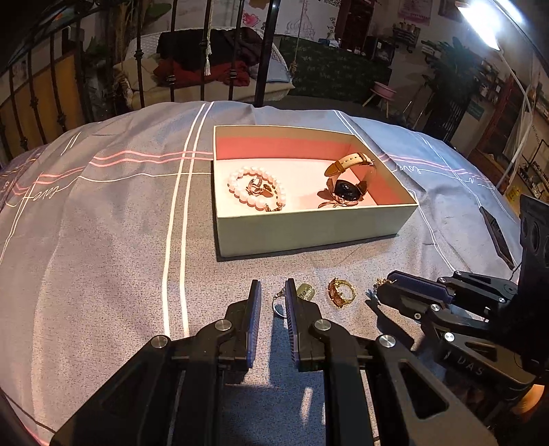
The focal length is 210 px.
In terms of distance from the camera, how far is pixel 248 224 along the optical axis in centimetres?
14.2

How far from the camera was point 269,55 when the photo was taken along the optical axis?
58.8cm

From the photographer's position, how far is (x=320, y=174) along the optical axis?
0.874ft

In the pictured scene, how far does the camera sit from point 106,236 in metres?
0.15

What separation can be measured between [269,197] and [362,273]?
12.2 cm

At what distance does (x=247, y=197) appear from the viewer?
21.1 cm

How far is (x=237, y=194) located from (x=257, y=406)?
0.19 metres

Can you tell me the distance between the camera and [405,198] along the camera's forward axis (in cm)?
19.8

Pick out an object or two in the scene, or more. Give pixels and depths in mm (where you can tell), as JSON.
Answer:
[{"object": "open box", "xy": [309, 226], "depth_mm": 161}, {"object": "pearl bracelet", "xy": [256, 187]}, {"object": "silver ring", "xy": [279, 305]}, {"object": "watch", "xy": [347, 187], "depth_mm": 241}]

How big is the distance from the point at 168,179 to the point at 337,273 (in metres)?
0.20

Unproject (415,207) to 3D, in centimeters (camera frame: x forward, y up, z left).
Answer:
(18.3, 2.5, -14.6)

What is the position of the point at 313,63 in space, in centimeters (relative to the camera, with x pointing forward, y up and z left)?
(177.6, 187.7, -44.3)

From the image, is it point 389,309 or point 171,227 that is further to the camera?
point 171,227

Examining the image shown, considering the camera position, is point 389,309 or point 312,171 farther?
point 312,171

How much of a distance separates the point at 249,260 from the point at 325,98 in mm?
2715

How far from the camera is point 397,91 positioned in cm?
220.2

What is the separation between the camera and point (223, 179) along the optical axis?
23.0cm

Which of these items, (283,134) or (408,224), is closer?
(408,224)
